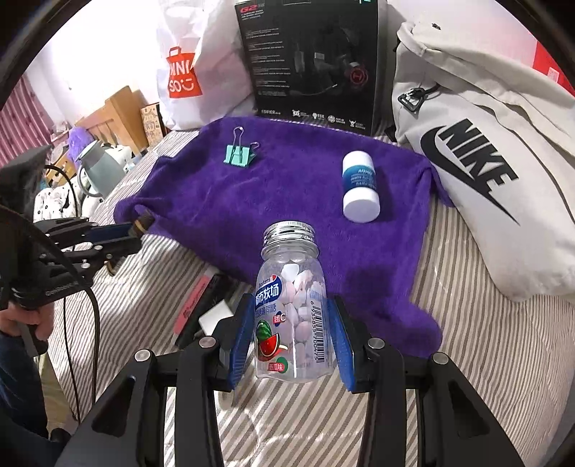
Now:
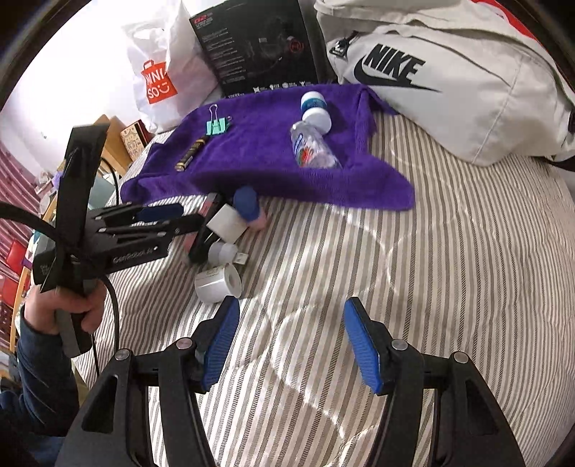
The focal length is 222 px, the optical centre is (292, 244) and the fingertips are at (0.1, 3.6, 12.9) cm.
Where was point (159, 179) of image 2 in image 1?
[159, 210]
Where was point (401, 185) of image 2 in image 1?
[432, 331]
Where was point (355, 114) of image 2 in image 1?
[410, 200]
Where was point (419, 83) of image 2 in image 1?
[499, 199]
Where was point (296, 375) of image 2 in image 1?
out of view
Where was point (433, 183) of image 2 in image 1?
[463, 323]
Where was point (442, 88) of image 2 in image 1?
[521, 221]
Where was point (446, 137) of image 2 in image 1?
[499, 269]
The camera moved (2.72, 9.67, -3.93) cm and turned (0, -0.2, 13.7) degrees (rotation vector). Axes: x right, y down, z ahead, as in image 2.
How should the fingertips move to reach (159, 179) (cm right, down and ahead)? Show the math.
Same point in image 1: (159, 210)
Lens distortion: too large to triangulate
Depth ≈ 25.3 cm
Right of the camera ≈ -18.1 cm
Down from the camera ≈ -8.9 cm
From the fingertips = (right, down, depth) − fingertips = (-18.1, -8.9, 25.3) − (0.1, 3.6, 12.9) = (-18.2, -12.5, 12.4) cm
Is that point where the fingertips would close? no
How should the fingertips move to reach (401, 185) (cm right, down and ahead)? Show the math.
Same point in image 1: (432, 331)
Lens distortion: too large to triangulate
Depth ≈ 17.5 cm
Right of the camera ≈ 9.7 cm
Down from the camera ≈ -5.3 cm
From the fingertips = (right, down, depth) − fingertips = (9.7, -5.3, 17.5) − (0.1, 3.6, 12.9) = (9.6, -8.9, 4.6) cm
Is that point where the fingertips would close? no
